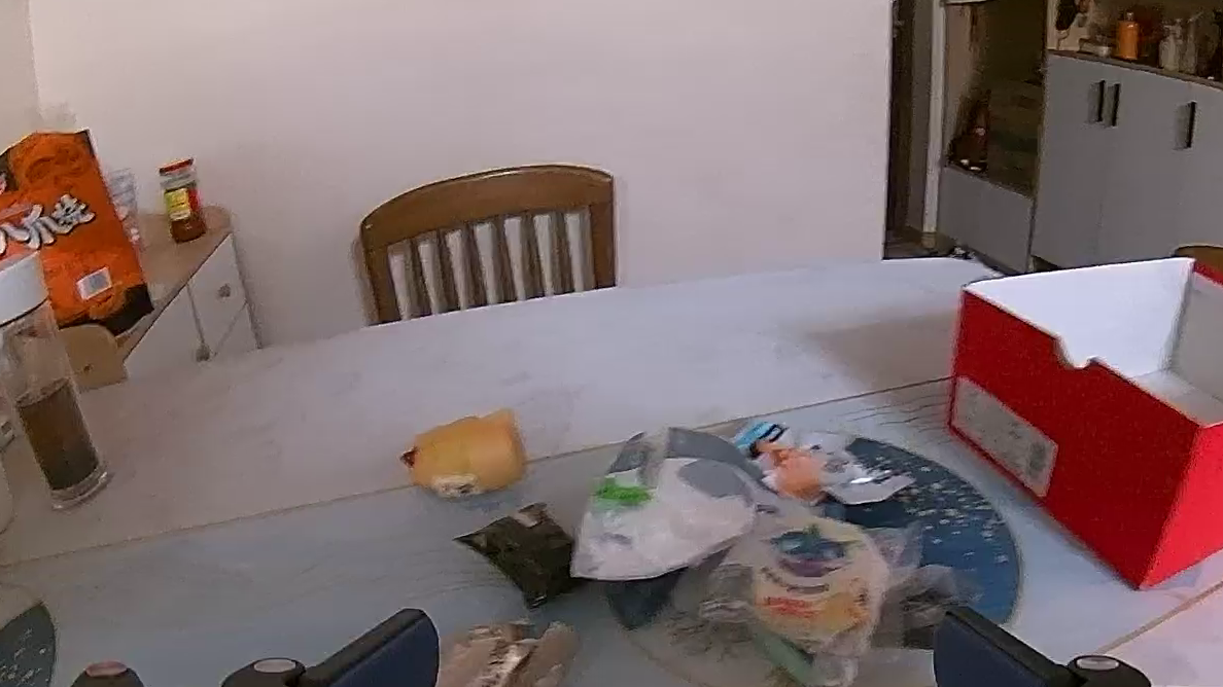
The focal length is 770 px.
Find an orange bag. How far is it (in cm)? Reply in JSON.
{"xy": [56, 221], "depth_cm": 58.2}
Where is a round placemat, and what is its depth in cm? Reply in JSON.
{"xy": [963, 540], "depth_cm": 41.8}
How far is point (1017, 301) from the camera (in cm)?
50.3
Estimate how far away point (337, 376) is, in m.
0.63
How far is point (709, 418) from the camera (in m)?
0.55
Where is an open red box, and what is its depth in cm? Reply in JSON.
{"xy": [1160, 413], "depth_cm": 34.0}
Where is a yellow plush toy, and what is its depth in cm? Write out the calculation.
Location: (466, 454)
Endpoints: (456, 420), (471, 494)
Span in the image = √((471 - 456)² + (494 - 420)²) = 76 px
Actual span ≈ 4.7 cm
Distance from the camera = focal length · actual span / span in the image = 770 · 4.7 / 76 = 47.6 cm
